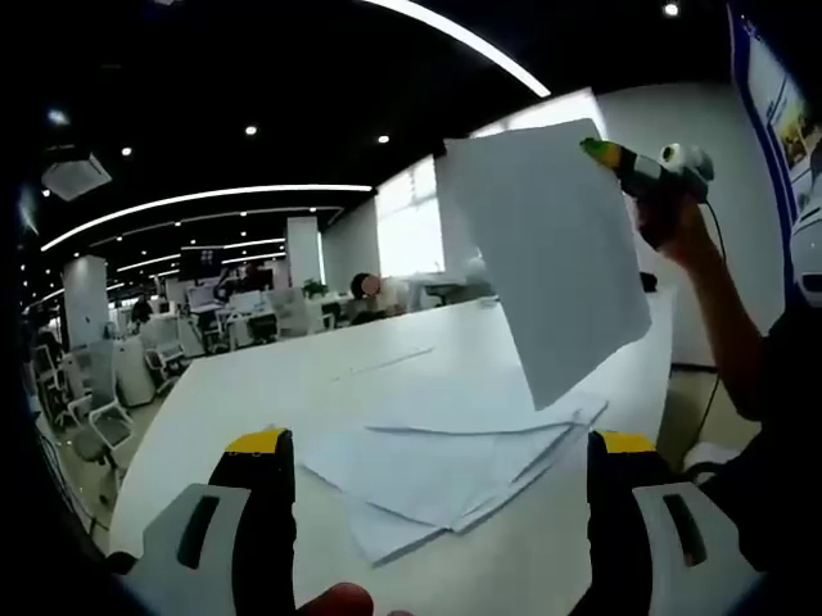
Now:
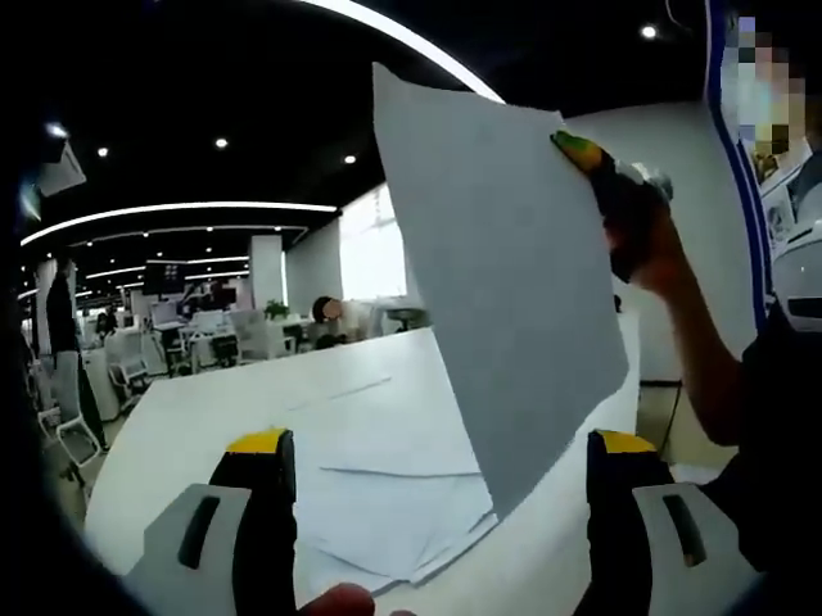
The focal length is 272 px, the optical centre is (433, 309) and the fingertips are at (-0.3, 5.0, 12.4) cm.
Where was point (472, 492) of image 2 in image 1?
[513, 448]
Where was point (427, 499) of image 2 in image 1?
[470, 454]
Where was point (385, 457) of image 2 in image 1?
[428, 418]
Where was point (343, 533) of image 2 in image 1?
[388, 485]
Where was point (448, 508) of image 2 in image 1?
[490, 463]
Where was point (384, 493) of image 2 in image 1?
[428, 449]
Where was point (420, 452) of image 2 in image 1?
[462, 412]
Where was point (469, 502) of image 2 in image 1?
[511, 457]
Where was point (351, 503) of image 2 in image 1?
[395, 459]
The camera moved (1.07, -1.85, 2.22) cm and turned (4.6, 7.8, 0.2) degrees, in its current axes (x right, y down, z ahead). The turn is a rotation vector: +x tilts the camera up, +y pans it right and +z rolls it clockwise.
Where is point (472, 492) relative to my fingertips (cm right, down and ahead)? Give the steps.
Same point in image 1: (513, 448)
Lens distortion: too large to triangulate
Estimated depth: about 24.5 cm
Right of the camera: about 4.2 cm
Down from the camera: about 20.0 cm
Offset = (right, down, depth) - fingertips = (4.2, 20.0, 24.5) - (-0.3, 5.0, 12.4) = (4.5, 15.0, 12.1) cm
Would the fingertips close on that exact spot? no
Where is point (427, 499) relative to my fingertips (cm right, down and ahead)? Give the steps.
Same point in image 1: (470, 454)
Lens distortion: too large to triangulate
Estimated depth: about 23.9 cm
Right of the camera: about -0.7 cm
Down from the camera: about 20.5 cm
Offset = (right, down, depth) - fingertips = (-0.7, 20.5, 23.9) - (-0.3, 5.0, 12.4) = (-0.4, 15.5, 11.5) cm
Would the fingertips close on that exact spot? no
